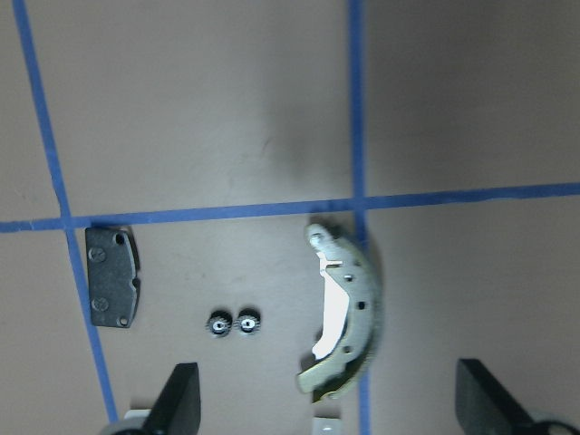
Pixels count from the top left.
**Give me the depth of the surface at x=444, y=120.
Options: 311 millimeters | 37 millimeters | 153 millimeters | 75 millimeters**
311 millimeters

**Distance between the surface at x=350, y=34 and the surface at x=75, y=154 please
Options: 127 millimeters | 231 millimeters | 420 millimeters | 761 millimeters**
231 millimeters

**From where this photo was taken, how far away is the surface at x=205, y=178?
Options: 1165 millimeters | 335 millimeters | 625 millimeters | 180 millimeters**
335 millimeters

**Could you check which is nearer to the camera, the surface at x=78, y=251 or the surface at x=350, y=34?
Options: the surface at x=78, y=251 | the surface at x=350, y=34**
the surface at x=350, y=34

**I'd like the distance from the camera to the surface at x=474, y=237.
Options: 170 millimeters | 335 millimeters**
335 millimeters

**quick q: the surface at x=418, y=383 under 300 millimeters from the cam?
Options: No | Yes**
No

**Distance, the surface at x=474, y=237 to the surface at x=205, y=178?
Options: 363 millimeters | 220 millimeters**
220 millimeters

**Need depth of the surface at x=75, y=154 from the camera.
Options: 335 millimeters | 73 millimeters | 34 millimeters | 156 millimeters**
335 millimeters

